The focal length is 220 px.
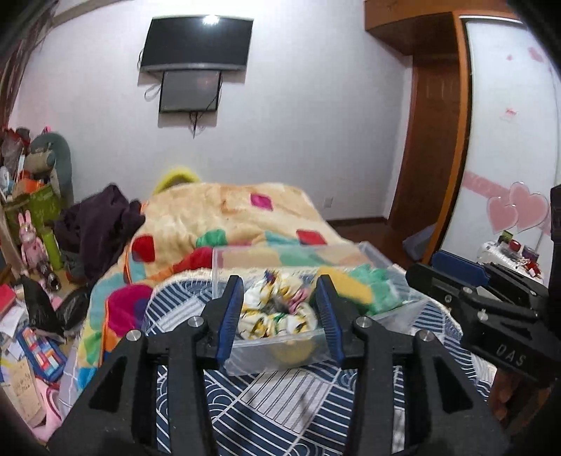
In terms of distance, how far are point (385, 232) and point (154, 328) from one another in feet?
7.503

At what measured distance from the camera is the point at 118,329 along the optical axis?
321 millimetres

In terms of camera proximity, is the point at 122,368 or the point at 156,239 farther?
the point at 156,239

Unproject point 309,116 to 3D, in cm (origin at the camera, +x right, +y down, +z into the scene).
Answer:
(22.7, -86.5, 153.8)

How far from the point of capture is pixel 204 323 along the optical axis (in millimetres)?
77

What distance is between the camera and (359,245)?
1.163 feet

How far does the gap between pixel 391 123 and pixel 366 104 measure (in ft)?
1.362

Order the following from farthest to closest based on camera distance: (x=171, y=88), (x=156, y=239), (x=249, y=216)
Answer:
1. (x=171, y=88)
2. (x=249, y=216)
3. (x=156, y=239)

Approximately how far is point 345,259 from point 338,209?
1.775m

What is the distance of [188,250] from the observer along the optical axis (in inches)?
23.01

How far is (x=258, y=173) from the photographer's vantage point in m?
1.607

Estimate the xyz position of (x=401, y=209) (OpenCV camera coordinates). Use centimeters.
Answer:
(131.1, -19.0, 208.2)

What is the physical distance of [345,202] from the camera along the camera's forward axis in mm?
2057

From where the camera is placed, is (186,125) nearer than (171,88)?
No

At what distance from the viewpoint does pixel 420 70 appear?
57.42 inches

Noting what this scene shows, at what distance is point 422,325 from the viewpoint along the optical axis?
266 millimetres

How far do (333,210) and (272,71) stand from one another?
1.372 meters

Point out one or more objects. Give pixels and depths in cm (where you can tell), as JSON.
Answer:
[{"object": "clear plastic bin", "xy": [281, 354]}, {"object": "white-and-yellow patterned fabric", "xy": [270, 316], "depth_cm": 19.9}]
